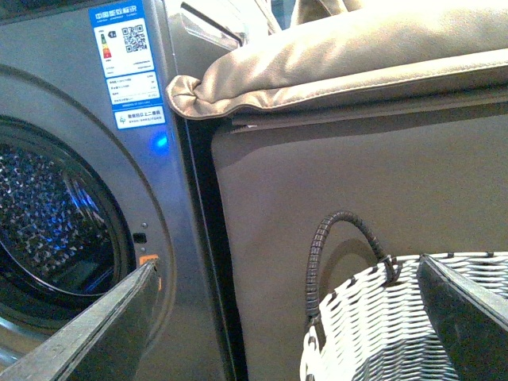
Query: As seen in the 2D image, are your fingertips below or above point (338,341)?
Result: above
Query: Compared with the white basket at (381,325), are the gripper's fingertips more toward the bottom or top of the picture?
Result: top
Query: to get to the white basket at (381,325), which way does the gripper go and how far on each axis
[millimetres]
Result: 146 mm to the right; 260 mm down; 175 mm forward
